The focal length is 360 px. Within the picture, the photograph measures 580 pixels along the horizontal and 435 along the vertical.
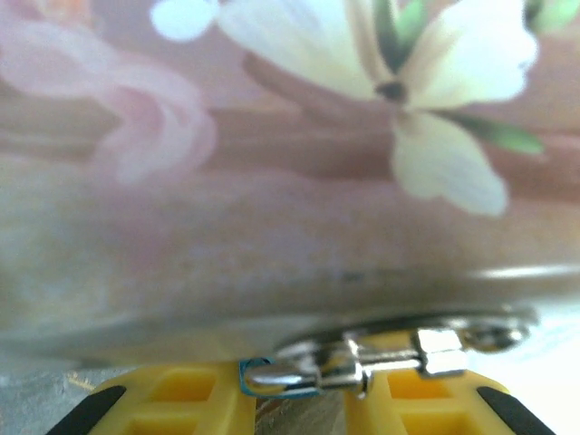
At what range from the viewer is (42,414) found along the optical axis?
93 mm

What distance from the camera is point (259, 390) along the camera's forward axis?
0.063 metres

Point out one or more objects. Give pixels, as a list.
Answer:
- pink box [272,226]
- padlock [272,375]

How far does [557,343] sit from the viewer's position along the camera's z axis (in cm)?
11.0

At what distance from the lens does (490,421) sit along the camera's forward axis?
5.3cm

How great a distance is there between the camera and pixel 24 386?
3.72 inches

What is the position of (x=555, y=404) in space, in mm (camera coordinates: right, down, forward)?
(78, 55, 105)

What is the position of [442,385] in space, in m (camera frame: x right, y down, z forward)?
(0.027, 0.031, 0.065)

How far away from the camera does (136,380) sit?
0.066 meters

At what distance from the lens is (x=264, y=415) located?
0.320 feet

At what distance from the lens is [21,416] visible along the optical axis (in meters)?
0.093
